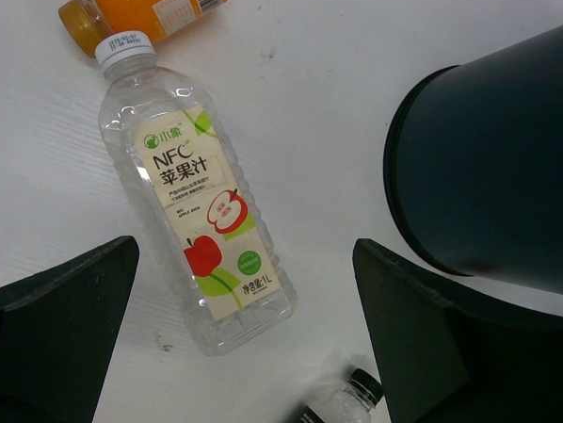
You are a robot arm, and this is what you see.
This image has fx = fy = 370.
- Toward the apple-label bottle at (167, 142), does the orange bottle at (154, 3) need to move up or down in the image?
= down
- The orange bottle at (154, 3) must be brought in line with the gripper. Does it move left or right in the image?
= right
- After a forward step of 310 millimetres, would the gripper's fingertips sit beyond the orange bottle at (154, 3)?
= Yes
- gripper needs to avoid the apple-label bottle at (167, 142) — move left or right?
= right
